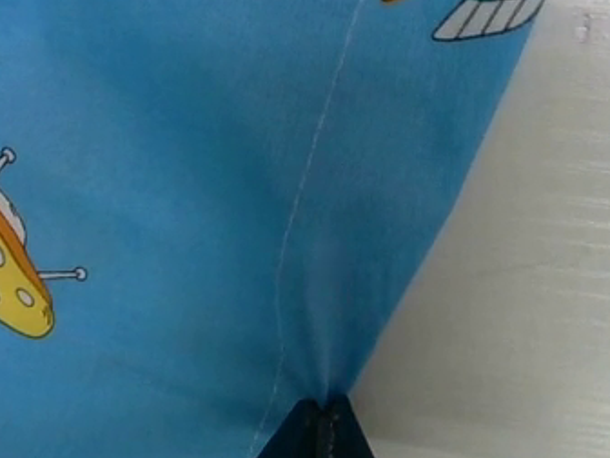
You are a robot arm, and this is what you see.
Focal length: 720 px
Which of these is closer to the viewer: the spot at x=369, y=457 or the spot at x=269, y=251?
Answer:
the spot at x=369, y=457
What's the range from the camera to the spot at x=454, y=308?
Answer:
roughly 0.135 metres
If I'm looking through this camera, how far away is the spot at x=545, y=362?
Answer:
roughly 0.132 metres
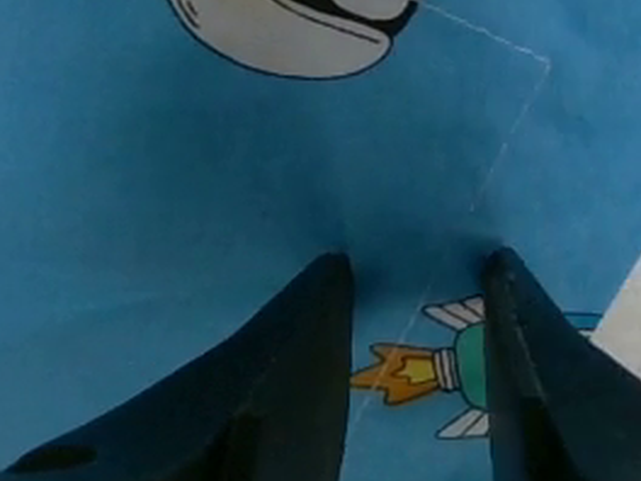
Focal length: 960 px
Which of these is closer to the viewer: the spot at x=95, y=32 or the spot at x=110, y=389?
Answer:
the spot at x=95, y=32
What's the range from the camera to the spot at x=210, y=154?
Answer:
roughly 0.143 metres
If I'm looking through this camera, how far away is the spot at x=396, y=61?
Answer:
roughly 0.133 metres
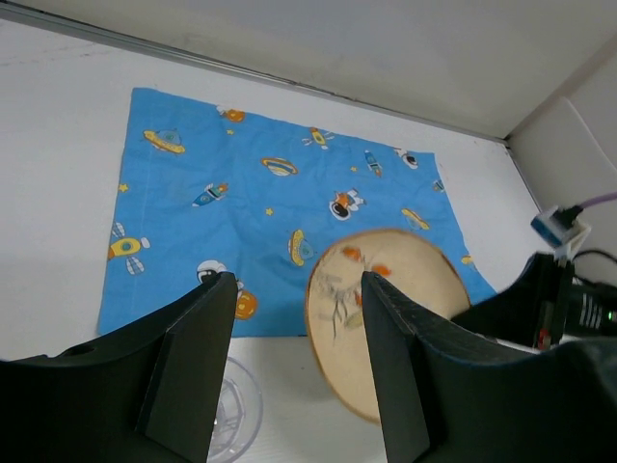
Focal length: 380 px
Which of these is closer to the viewer: the spot at x=63, y=285 or the spot at x=370, y=110?
Answer:
the spot at x=63, y=285
What's the range from the camera to the spot at x=219, y=445?
Answer:
roughly 0.358 metres
If I'm looking through this camera, how far away is the spot at x=370, y=70?
Answer:
roughly 0.726 metres
